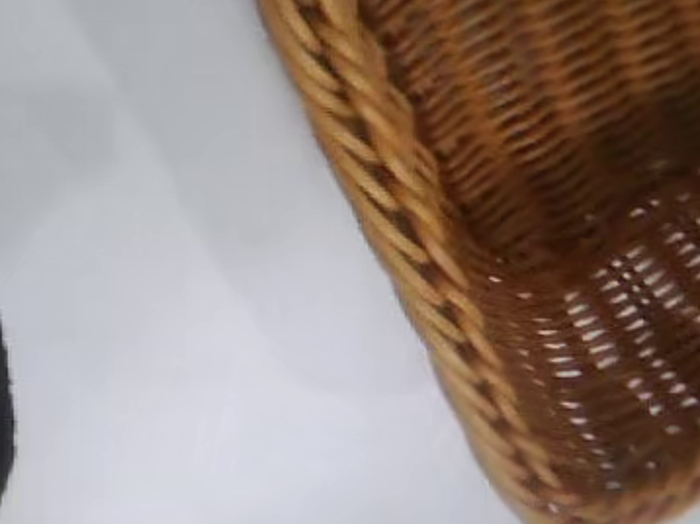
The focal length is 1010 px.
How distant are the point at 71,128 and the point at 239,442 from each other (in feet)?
0.384

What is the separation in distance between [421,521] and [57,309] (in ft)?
0.497

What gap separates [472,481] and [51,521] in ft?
0.464

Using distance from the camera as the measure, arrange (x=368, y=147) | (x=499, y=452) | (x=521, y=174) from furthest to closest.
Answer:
1. (x=521, y=174)
2. (x=499, y=452)
3. (x=368, y=147)

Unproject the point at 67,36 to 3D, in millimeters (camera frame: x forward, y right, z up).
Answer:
(266, -75, 60)

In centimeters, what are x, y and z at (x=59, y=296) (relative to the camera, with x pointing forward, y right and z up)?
(29.6, -8.3, -1.0)

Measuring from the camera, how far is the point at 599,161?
1.004 feet

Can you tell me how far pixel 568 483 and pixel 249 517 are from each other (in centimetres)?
13.3

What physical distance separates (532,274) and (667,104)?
67mm

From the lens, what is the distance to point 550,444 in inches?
10.03

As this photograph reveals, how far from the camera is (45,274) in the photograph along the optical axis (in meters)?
0.292

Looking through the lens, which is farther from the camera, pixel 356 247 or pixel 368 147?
pixel 356 247

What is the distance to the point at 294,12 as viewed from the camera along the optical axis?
0.603 ft

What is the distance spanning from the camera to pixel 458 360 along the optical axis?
0.738 feet

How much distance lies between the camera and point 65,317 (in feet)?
0.981

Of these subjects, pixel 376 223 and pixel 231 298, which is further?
pixel 231 298

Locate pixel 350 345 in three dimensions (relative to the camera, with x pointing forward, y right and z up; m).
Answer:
(0.328, 0.000, -0.026)

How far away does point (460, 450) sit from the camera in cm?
35.9

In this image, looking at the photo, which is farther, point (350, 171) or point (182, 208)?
point (182, 208)

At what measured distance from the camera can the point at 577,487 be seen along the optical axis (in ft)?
0.826

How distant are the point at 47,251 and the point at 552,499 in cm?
15.2

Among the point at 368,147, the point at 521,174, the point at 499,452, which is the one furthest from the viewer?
the point at 521,174

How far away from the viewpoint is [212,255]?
0.993 feet
